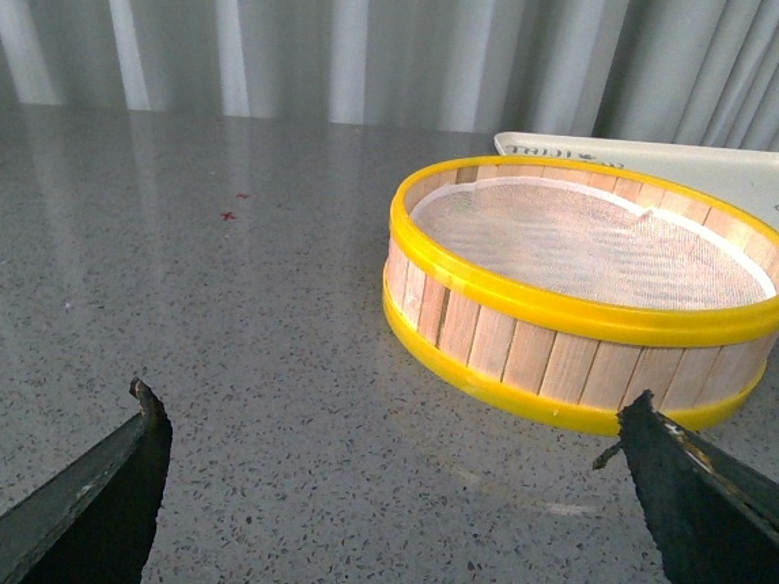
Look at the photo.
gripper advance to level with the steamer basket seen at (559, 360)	0.118 m
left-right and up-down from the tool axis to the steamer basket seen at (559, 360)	Right by 0.087 m, down by 0.070 m
